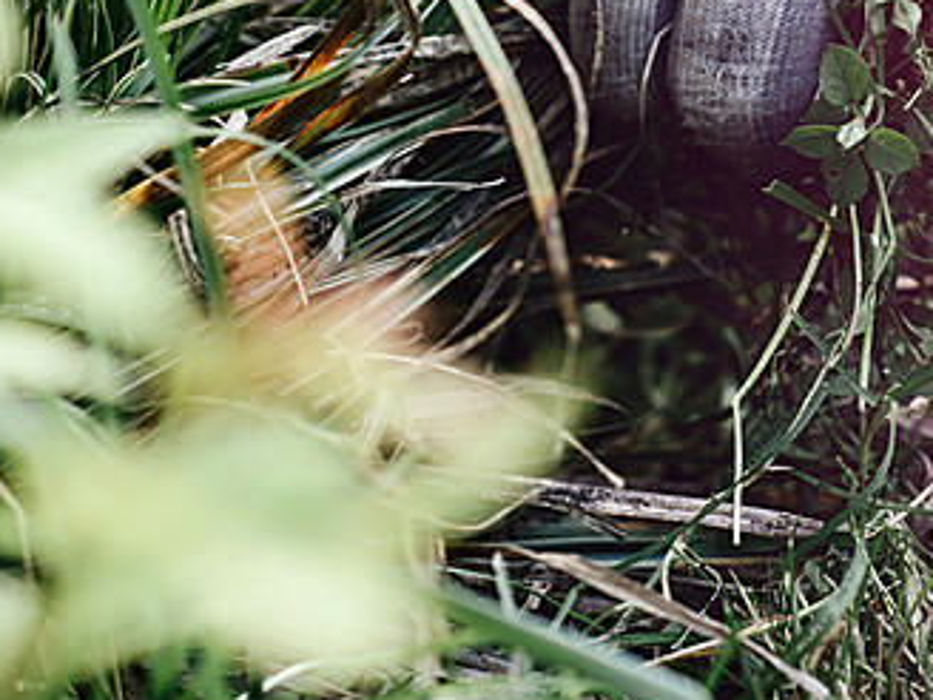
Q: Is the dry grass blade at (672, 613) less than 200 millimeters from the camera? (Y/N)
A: N
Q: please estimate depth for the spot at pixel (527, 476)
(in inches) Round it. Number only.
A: 18
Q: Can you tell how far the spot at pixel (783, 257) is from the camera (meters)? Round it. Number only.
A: 0.52
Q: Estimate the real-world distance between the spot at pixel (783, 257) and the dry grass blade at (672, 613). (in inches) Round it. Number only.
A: 5
